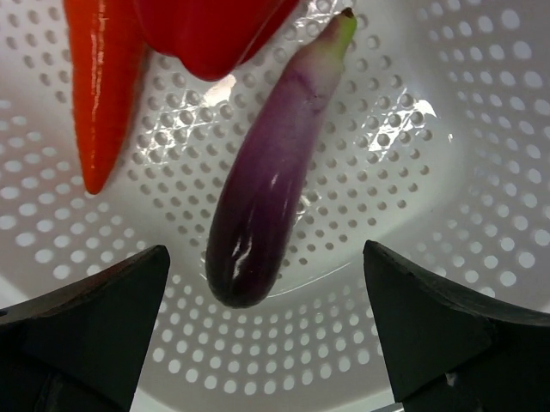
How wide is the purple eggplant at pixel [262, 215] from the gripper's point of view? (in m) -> 0.034 m
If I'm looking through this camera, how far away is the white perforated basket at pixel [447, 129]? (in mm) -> 187 mm
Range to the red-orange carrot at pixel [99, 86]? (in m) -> 0.167 m
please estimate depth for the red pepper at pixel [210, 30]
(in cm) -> 12.7 cm
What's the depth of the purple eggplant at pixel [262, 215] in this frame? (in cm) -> 16.9 cm
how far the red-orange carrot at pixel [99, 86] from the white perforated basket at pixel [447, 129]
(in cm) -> 18.5 cm
